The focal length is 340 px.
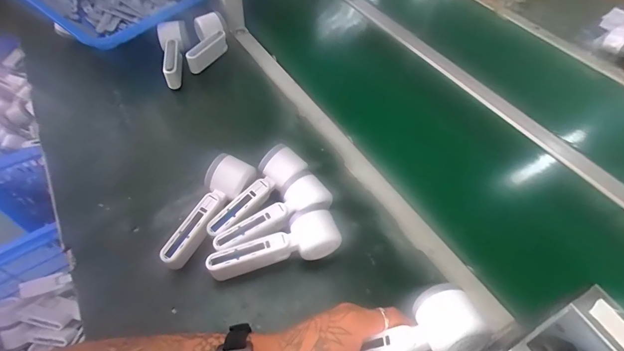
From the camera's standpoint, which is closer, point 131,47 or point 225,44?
point 131,47

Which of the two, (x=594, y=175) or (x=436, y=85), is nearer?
(x=594, y=175)

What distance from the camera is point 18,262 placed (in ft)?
2.43

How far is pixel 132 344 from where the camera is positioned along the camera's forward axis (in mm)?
331

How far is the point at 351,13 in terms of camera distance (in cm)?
92.3

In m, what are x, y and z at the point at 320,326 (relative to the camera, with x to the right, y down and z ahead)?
(0.008, 0.151, 0.341)

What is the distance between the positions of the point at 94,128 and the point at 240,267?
1.010 ft

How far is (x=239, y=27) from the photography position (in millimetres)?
732

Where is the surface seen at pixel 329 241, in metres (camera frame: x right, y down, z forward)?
(0.022, 0.083, 0.427)

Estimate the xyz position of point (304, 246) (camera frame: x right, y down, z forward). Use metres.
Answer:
(-0.009, 0.088, 0.419)

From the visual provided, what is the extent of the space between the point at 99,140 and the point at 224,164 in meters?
0.20

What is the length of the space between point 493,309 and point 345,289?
183mm

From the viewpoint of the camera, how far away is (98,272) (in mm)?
437

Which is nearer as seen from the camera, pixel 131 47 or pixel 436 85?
pixel 131 47

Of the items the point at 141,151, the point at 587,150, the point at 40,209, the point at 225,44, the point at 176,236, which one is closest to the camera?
the point at 176,236

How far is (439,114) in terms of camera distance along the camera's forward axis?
0.90 metres

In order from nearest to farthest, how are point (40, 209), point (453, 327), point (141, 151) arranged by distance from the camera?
point (453, 327), point (141, 151), point (40, 209)

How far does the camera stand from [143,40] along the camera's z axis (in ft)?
1.96

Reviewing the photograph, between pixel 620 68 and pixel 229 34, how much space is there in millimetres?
874

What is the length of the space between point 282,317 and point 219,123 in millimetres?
472

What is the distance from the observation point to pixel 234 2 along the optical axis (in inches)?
27.96

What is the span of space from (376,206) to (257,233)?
0.18m

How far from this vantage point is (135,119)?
0.58 metres
